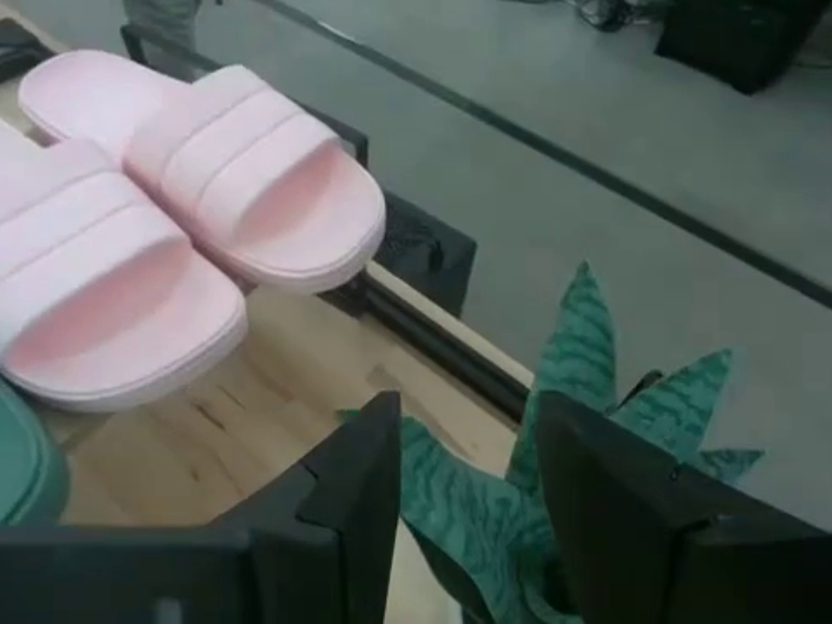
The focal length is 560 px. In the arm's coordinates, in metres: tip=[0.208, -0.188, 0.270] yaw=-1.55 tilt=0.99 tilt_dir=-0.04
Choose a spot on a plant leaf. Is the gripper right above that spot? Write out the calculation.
Plant leaf: pixel (578, 354)
Spot straight below the gripper: (425, 531)
Offset right in the image ~ 0.068 m
Offset up in the image ~ 0.079 m
Image right, in the arm's axes = (cos(yaw), sin(yaw)) = (cos(-1.55), sin(-1.55)) = (0.021, -1.000)
Image up, in the arm's axes = (-sin(yaw), cos(yaw)) = (1.000, 0.021)
Move = offset right * image right + offset up * image up = 0.068 * (0.021, -1.000) + 0.079 * (1.000, 0.021) = (0.080, -0.066) m
New position = tip + move = (0.208, -0.188) + (0.080, -0.066) = (0.288, -0.254) m
Distance to move = sqrt(0.080**2 + (-0.066)**2) = 0.104 m
Lined up (within 0.02 m)? 0.104 >= 0.02, so no
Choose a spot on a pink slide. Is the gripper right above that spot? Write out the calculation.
Pink slide: pixel (65, 274)
Spot straight below the gripper: (425, 531)
Offset right in the image ~ -0.147 m
Offset up in the image ~ 0.099 m
Image right, in the arm's axes = (cos(yaw), sin(yaw)) = (cos(-1.55), sin(-1.55)) = (0.021, -1.000)
Image up, in the arm's axes = (-sin(yaw), cos(yaw)) = (1.000, 0.021)
Move = offset right * image right + offset up * image up = -0.147 * (0.021, -1.000) + 0.099 * (1.000, 0.021) = (0.096, 0.149) m
New position = tip + move = (0.208, -0.188) + (0.096, 0.149) = (0.304, -0.039) m
Distance to move = sqrt(0.096**2 + 0.149**2) = 0.177 m
Lined up (within 0.02 m)? 0.177 >= 0.02, so no
